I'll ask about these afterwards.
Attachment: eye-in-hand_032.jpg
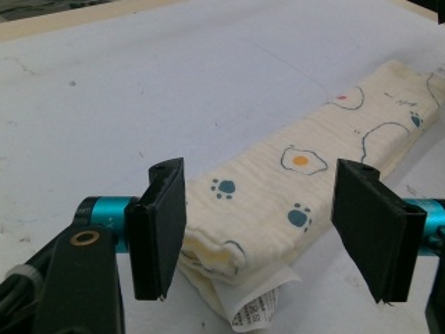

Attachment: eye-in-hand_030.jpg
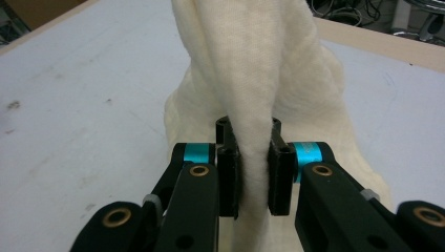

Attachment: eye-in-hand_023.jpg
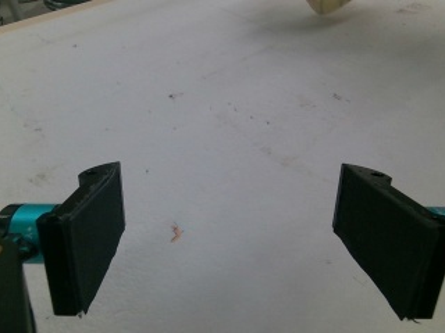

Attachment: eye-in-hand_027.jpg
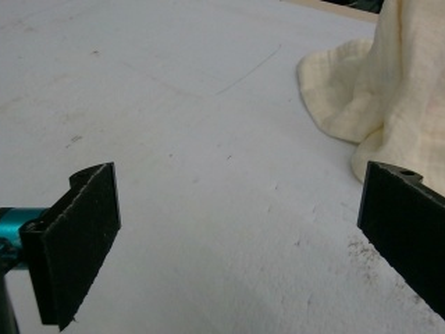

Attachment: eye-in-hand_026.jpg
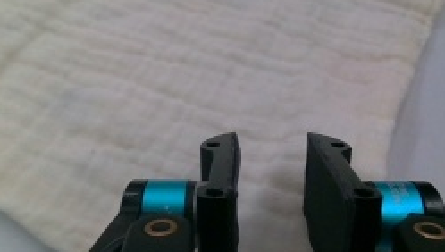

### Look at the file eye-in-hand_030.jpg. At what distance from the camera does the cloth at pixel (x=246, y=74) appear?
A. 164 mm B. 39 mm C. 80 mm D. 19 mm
C. 80 mm

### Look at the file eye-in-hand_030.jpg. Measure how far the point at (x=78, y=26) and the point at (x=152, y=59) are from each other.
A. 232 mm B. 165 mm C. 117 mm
A. 232 mm

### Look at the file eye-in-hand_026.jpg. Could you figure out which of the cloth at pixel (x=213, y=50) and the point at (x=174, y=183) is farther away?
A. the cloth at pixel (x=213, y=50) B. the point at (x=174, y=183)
A. the cloth at pixel (x=213, y=50)

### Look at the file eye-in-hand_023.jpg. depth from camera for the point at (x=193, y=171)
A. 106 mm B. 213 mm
B. 213 mm

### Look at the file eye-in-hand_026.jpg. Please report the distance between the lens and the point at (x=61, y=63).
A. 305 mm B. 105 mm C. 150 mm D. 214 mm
C. 150 mm

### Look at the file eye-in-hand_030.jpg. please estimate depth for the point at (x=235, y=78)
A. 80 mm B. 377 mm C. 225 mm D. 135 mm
A. 80 mm

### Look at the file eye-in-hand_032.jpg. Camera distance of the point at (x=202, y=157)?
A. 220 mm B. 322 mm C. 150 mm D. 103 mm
A. 220 mm

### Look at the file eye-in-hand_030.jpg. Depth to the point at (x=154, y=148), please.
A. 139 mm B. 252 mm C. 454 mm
B. 252 mm

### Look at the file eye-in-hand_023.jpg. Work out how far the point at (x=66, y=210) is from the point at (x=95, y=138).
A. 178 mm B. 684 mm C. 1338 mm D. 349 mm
A. 178 mm

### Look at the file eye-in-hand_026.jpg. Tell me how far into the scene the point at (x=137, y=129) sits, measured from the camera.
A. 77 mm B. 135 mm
B. 135 mm

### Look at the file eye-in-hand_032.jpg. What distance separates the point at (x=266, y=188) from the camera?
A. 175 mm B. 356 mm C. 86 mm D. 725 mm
A. 175 mm

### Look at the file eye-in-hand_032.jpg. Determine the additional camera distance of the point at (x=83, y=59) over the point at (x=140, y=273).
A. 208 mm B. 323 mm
A. 208 mm

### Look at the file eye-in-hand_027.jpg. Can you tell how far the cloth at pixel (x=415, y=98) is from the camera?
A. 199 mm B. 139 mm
A. 199 mm

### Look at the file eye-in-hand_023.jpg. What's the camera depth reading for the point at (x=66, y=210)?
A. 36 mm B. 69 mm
B. 69 mm

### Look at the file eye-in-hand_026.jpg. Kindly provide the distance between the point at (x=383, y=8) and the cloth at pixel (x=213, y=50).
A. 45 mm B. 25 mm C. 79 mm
C. 79 mm

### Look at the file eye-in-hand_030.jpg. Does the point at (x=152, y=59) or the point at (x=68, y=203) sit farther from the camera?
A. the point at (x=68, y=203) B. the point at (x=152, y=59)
B. the point at (x=152, y=59)

